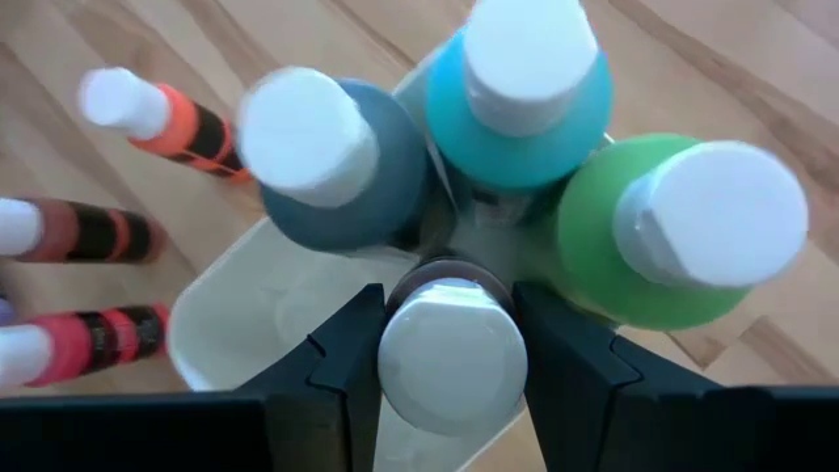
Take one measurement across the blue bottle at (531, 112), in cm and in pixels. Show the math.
Physical size ≈ 4.6 cm
Edges: (426, 112), (608, 112)
Size in the image = 608 − 426 = 182 px
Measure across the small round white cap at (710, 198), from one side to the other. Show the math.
Physical size ≈ 2.6 cm
Edges: (710, 142), (710, 286)
Size in the image = 286 − 142 = 144 px
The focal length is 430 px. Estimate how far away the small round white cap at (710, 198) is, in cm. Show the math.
Distance from the camera = focal length × physical size ÷ size in the image = 430 × 2.6 ÷ 144 = 7.8 cm
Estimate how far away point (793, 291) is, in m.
0.221
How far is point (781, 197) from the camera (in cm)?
7.5
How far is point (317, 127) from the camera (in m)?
0.090
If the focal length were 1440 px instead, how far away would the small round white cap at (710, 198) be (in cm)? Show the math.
Distance from the camera = focal length × physical size ÷ size in the image = 1440 × 2.6 ÷ 144 = 26.0 cm
